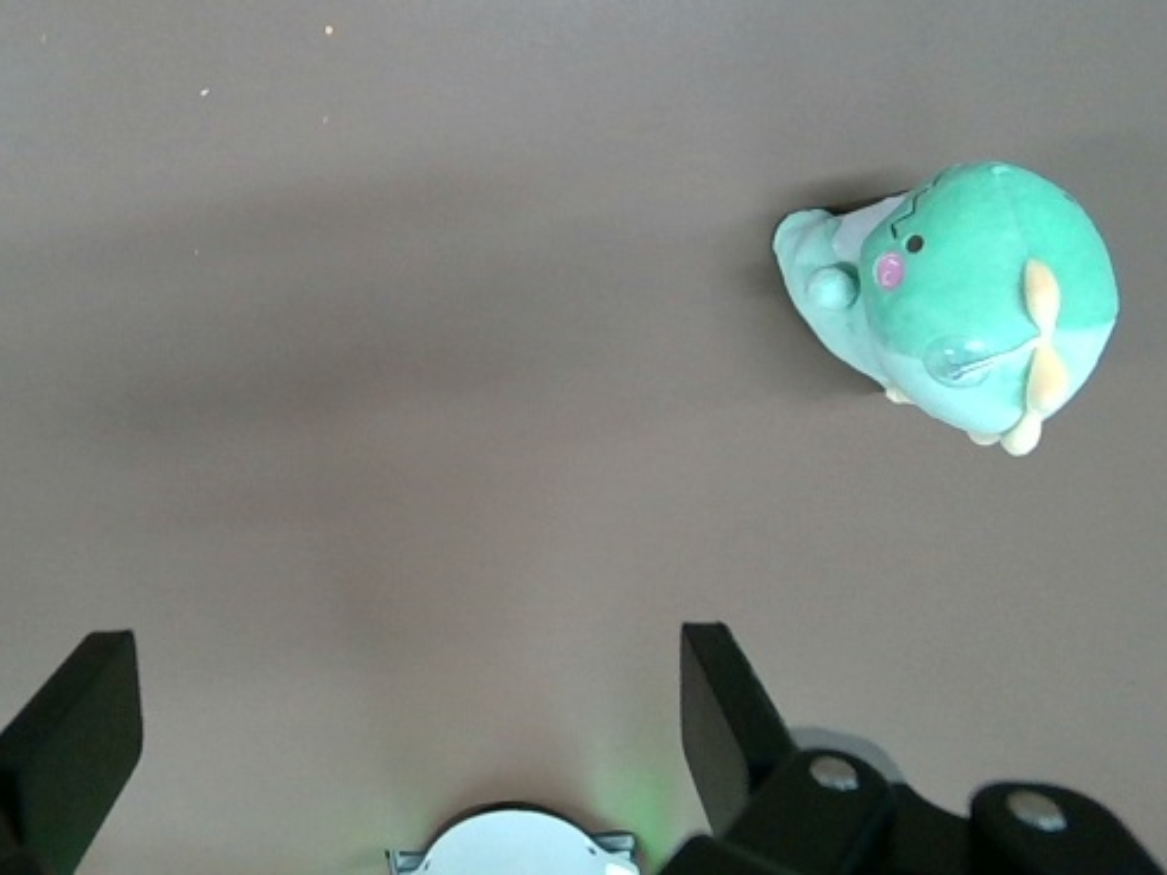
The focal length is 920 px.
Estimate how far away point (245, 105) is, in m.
0.54
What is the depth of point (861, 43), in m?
0.52
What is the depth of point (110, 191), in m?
0.56
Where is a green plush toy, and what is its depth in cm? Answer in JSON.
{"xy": [966, 291], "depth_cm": 38.7}
